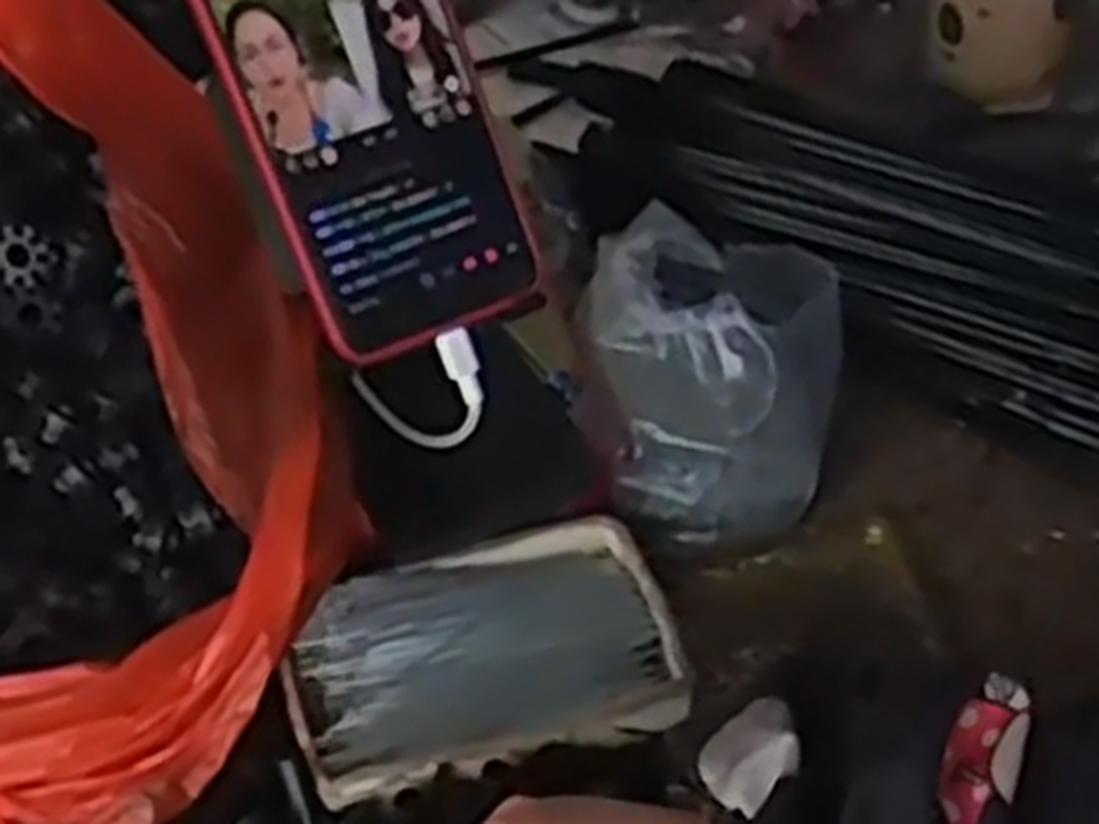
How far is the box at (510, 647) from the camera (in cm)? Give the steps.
Edge pixels: (289, 711), (674, 616)
Real size ≈ 13.4 cm
Size in the image = √((674 - 289)² + (711 - 616)²) = 397 px
Focal length ≈ 1510 px
Depth = focal length · real size / size in the image = 1510 · 13.4 / 397 = 51.0 cm
